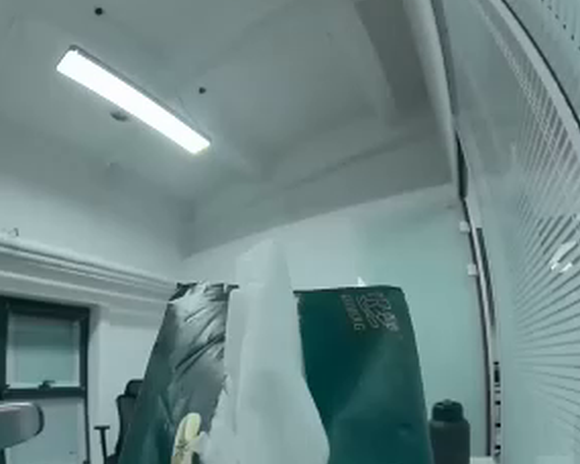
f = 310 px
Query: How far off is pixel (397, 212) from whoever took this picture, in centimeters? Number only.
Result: 267.4
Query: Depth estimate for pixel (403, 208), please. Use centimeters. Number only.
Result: 265.8
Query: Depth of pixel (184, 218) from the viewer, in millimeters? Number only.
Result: 4204
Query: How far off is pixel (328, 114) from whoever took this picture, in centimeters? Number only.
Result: 331.8
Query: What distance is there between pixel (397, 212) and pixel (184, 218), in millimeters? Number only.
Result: 2831
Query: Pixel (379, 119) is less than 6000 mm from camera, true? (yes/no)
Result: yes
